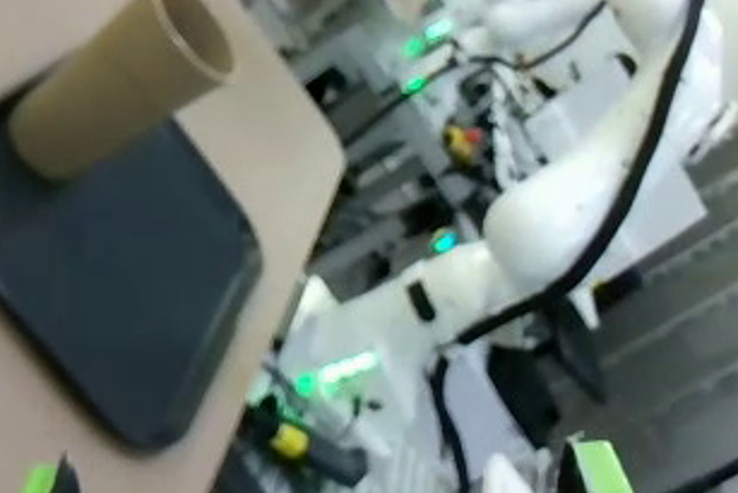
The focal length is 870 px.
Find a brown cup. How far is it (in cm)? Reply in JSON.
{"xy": [164, 51], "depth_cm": 55.1}
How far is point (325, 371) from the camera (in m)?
1.073
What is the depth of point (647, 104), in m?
0.935
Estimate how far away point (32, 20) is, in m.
0.727
